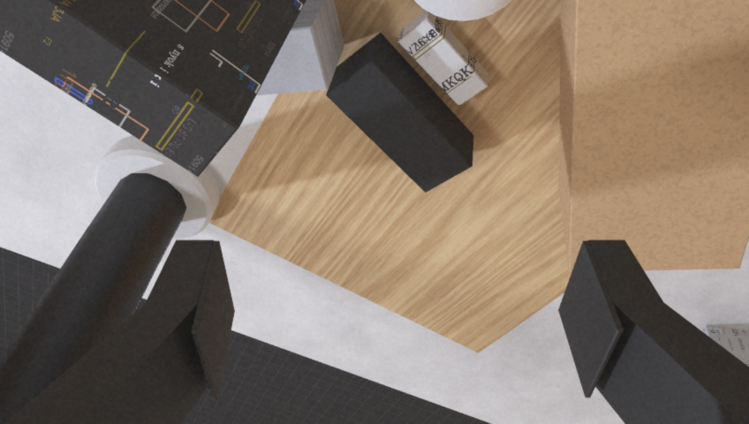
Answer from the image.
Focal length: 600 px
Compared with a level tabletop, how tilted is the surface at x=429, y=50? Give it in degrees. 0
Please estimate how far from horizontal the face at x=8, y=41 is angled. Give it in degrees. 0
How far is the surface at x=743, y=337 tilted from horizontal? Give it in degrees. 90
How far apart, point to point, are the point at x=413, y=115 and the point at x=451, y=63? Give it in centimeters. 4
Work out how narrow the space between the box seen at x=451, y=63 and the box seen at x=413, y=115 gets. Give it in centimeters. 1
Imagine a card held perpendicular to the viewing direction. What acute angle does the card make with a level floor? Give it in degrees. 44
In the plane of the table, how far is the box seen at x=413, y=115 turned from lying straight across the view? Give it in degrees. 48
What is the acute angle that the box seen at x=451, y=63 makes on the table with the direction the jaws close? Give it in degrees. 45
